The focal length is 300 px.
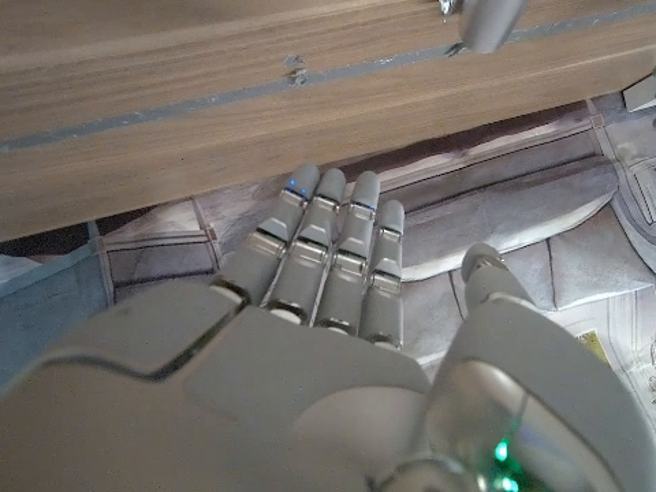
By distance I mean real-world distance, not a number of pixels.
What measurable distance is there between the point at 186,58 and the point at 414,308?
473 millimetres

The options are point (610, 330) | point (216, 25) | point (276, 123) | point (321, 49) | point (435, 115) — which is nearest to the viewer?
point (216, 25)

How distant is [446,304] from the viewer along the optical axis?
0.549m

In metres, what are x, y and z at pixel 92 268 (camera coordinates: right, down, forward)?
(-0.380, 0.036, 0.566)

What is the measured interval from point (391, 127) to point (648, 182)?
0.561 meters

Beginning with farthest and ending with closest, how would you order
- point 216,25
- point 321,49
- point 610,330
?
1. point 610,330
2. point 321,49
3. point 216,25

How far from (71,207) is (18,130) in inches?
8.58

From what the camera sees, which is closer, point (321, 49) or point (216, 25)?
point (216, 25)

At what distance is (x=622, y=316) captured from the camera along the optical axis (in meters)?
0.514

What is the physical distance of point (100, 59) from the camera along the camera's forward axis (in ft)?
0.754

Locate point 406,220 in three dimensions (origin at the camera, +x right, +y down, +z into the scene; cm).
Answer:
(14.4, -4.2, 53.5)

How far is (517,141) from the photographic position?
554 millimetres

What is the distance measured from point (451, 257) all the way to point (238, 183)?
39.4 cm

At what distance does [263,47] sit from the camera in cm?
24.7

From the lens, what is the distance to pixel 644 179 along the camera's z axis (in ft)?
1.749

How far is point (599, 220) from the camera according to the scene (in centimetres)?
51.1

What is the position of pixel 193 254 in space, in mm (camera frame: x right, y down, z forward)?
(-227, 15, 570)

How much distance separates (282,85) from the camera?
0.982ft

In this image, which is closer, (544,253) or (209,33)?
(209,33)

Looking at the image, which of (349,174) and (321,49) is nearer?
(321,49)

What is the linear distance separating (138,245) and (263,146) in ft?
0.949

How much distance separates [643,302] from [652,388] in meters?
0.167

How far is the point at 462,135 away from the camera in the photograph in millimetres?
562
